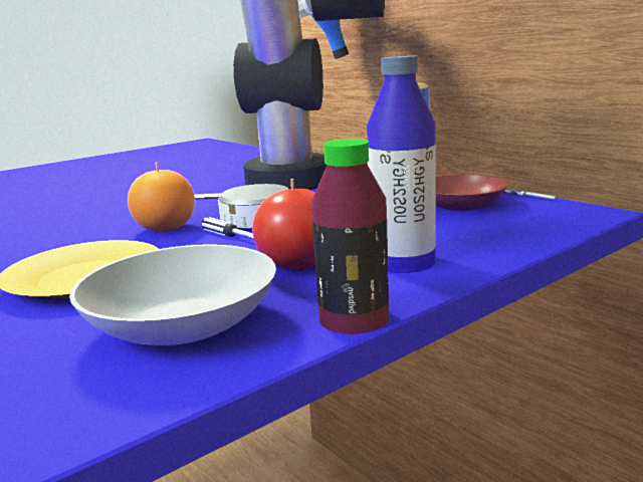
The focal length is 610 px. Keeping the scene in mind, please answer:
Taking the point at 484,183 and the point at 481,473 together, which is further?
the point at 481,473

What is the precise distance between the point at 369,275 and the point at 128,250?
289 mm

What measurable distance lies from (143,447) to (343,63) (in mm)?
1113

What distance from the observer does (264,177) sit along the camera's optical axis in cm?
83.2

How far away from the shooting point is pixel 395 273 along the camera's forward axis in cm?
53.0

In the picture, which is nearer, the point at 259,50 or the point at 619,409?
the point at 259,50

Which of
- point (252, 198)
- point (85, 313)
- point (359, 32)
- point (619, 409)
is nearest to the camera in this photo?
point (85, 313)

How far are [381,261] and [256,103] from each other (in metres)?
0.473

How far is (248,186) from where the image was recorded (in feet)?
2.395

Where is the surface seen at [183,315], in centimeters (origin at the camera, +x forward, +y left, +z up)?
(38.2, 8.6, -4.7)

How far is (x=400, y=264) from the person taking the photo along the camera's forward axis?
527 mm

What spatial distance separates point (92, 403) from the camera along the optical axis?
1.187ft

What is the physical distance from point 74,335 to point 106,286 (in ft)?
0.144

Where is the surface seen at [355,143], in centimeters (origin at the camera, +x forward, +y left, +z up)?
(40.6, -2.2, 6.5)

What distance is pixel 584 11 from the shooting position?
2.907ft

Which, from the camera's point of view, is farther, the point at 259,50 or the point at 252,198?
the point at 259,50

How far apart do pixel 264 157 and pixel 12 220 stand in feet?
1.105

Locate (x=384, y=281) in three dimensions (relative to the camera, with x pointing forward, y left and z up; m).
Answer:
(0.426, -0.044, -0.028)

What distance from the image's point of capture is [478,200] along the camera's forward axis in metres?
0.674

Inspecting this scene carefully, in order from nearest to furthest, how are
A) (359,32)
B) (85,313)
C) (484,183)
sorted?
1. (85,313)
2. (484,183)
3. (359,32)

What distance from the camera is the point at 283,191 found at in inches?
21.29

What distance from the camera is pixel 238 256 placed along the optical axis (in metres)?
0.501

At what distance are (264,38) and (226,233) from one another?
11.09 inches
